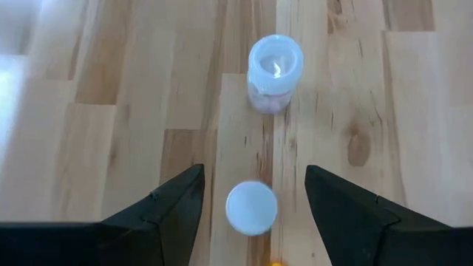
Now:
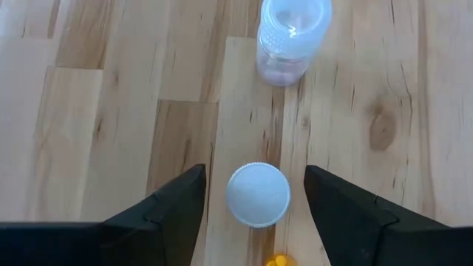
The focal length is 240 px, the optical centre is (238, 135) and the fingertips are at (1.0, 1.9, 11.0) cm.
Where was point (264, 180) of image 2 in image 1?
[257, 196]
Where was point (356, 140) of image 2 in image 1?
[337, 158]
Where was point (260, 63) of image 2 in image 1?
[251, 96]
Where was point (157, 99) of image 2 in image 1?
[164, 129]
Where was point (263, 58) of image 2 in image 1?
[253, 93]
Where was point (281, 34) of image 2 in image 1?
[266, 77]
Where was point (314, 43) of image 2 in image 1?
[293, 83]
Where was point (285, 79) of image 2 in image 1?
[273, 108]
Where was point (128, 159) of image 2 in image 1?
[139, 181]
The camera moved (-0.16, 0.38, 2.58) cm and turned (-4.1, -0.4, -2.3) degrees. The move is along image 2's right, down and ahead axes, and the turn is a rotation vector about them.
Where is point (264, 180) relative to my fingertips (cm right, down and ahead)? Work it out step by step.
In image 1: (257, 196)
Lens distortion: small
Corrected for the turn = (257, 196) rotated by (4.1, 0.4, 2.3) degrees = (256, 179)
Shift in x = 256 - 264 = -8 px, too small to triangulate
Depth by eye ~ 9.8 cm
Right of the camera = (x - centre x) * depth / focal length = (264 - 238) * 9.8 / 240 = 1.1 cm
Down from the camera = (y - centre y) * depth / focal length = (180 - 135) * 9.8 / 240 = 1.8 cm
From the fingertips = (right, down, depth) - fingertips = (1.1, 1.8, 9.8) - (1.0, 1.9, 11.0) = (0.1, -0.1, -1.2) cm
If I closed now, would that point be between the fingertips? yes
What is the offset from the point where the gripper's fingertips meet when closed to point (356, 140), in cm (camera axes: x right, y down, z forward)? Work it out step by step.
In image 1: (337, 158)
Lens distortion: small
Corrected for the turn = (337, 158) rotated by (4.1, 0.4, 2.3) degrees = (338, 145)
Shift in x = 338 - 356 = -18 px
Pixels from centre = 338 - 238 = 100 px
Depth = (focal length * move right - pixels from centre * move ahead) / shift = (240 * (-0.16) - 100 * 2.58) / (-18) = (-38.4 - 258) / (-18) = -296.4 / (-18) = 16.5 cm
Right of the camera = (x - centre x) * depth / focal length = (356 - 238) * 16.5 / 240 = 8.1 cm
Down from the camera = (y - centre y) * depth / focal length = (140 - 135) * 16.5 / 240 = 0.3 cm
From the fingertips = (right, down, depth) - fingertips = (8.1, 0.3, 16.5) - (1.0, 1.9, 11.0) = (7.1, -1.6, 5.5) cm
If I closed now, would that point be between the fingertips? no
